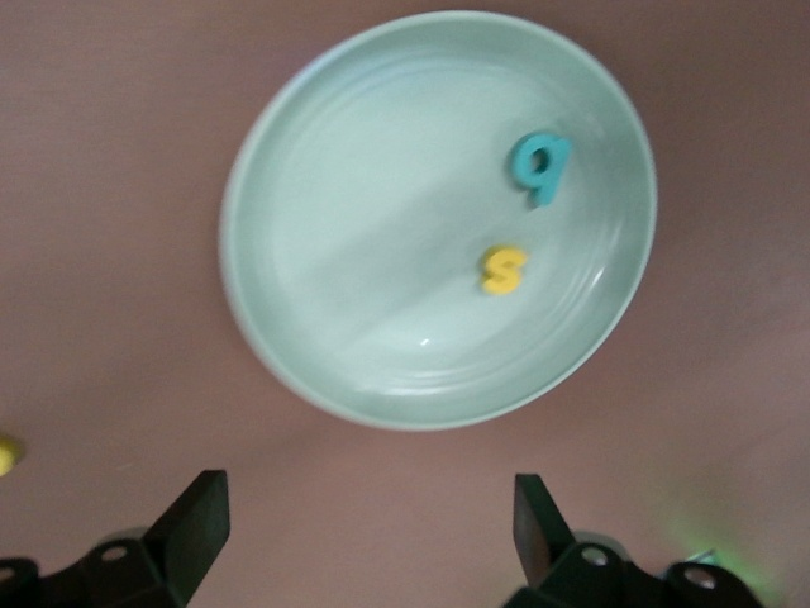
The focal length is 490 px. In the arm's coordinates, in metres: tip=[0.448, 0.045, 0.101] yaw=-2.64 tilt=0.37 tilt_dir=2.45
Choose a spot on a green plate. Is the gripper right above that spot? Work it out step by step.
Green plate: at (380, 252)
Where the gripper would land: (356, 332)
Offset right in the image ≈ 0.014 m
Offset up in the image ≈ 0.044 m
Image right, in the arm's axes = (cos(yaw), sin(yaw)) = (cos(-2.64), sin(-2.64)) = (-0.877, -0.481)
Image up, in the arm's axes = (-sin(yaw), cos(yaw)) = (0.481, -0.877)
Move = offset right * image right + offset up * image up = 0.014 * (-0.877, -0.481) + 0.044 * (0.481, -0.877) = (0.009, -0.045) m
Goal = tip + move = (0.448, 0.045) + (0.009, -0.045) = (0.457, 0.000) m
Distance to move = sqrt(0.009^2 + (-0.045)^2) = 0.046 m
Lined up (within 0.02 m)? 0.046 >= 0.02, so no
